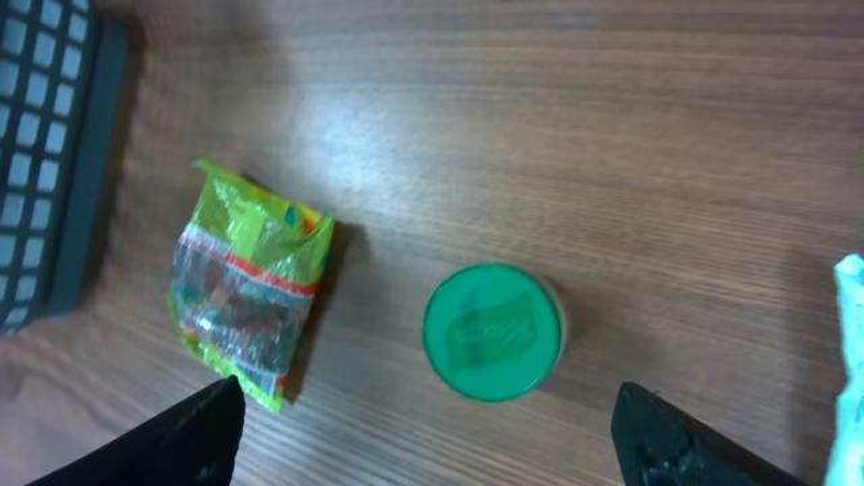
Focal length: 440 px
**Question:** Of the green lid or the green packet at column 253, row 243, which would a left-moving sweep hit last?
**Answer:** The green packet.

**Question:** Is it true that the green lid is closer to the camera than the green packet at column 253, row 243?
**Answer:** Yes.

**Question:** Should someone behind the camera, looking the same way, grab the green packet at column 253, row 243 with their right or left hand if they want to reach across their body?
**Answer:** Right.

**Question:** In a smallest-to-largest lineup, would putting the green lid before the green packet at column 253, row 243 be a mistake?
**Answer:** No.

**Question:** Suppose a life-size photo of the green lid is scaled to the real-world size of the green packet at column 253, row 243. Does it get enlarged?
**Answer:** Yes.

